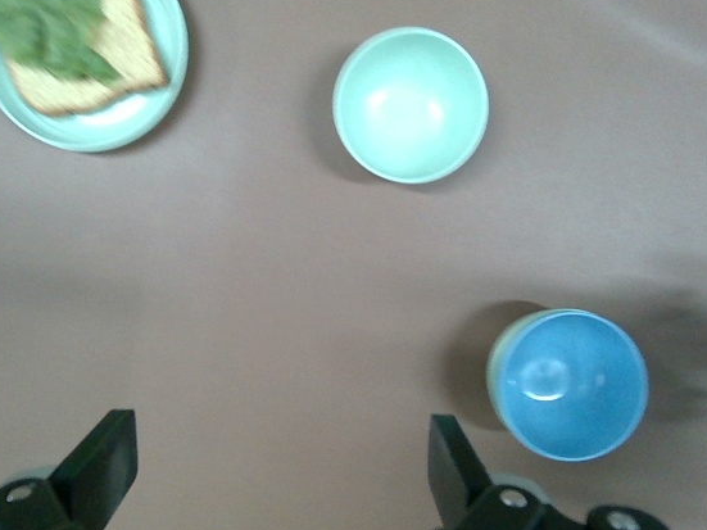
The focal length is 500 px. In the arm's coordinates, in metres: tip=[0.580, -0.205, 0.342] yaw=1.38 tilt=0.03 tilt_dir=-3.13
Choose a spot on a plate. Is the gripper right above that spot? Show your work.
Plate: at (168, 22)
Going straight down, the gripper lands at: (307, 295)
Offset right in the image ≈ -0.126 m
Offset up in the image ≈ 0.269 m
Image right, in the arm's axes = (cos(yaw), sin(yaw)) = (cos(1.38), sin(1.38)) = (0.190, 0.982)
Image up, in the arm's axes = (-sin(yaw), cos(yaw)) = (-0.982, 0.190)
Move = offset right * image right + offset up * image up = -0.126 * (0.190, 0.982) + 0.269 * (-0.982, 0.190) = (-0.288, -0.073) m
New position = tip + move = (0.580, -0.205) + (-0.288, -0.073) = (0.292, -0.278) m
Length of the move = sqrt((-0.288)^2 + (-0.073)^2) = 0.297 m
Lined up (within 0.02 m)? 0.297 >= 0.02, so no
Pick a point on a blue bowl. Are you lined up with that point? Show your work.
Blue bowl: at (571, 383)
Going straight down, the gripper lands at: (307, 295)
Offset right in the image ≈ 0.259 m
Offset up in the image ≈ -0.090 m
Image right, in the arm's axes = (cos(yaw), sin(yaw)) = (cos(1.38), sin(1.38)) = (0.190, 0.982)
Image up, in the arm's axes = (-sin(yaw), cos(yaw)) = (-0.982, 0.190)
Move = offset right * image right + offset up * image up = 0.259 * (0.190, 0.982) + (-0.090) * (-0.982, 0.190) = (0.138, 0.237) m
New position = tip + move = (0.580, -0.205) + (0.138, 0.237) = (0.718, 0.032) m
Length of the move = sqrt(0.138^2 + 0.237^2) = 0.274 m
Lined up (within 0.02 m)? 0.274 >= 0.02, so no
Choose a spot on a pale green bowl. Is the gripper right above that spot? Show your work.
Pale green bowl: at (409, 103)
Going straight down, the gripper lands at: (307, 295)
Offset right in the image ≈ 0.103 m
Offset up in the image ≈ 0.186 m
Image right, in the arm's axes = (cos(yaw), sin(yaw)) = (cos(1.38), sin(1.38)) = (0.190, 0.982)
Image up, in the arm's axes = (-sin(yaw), cos(yaw)) = (-0.982, 0.190)
Move = offset right * image right + offset up * image up = 0.103 * (0.190, 0.982) + 0.186 * (-0.982, 0.190) = (-0.163, 0.136) m
New position = tip + move = (0.580, -0.205) + (-0.163, 0.136) = (0.417, -0.069) m
Length of the move = sqrt((-0.163)^2 + 0.136^2) = 0.212 m
Lined up (within 0.02 m)? 0.212 >= 0.02, so no
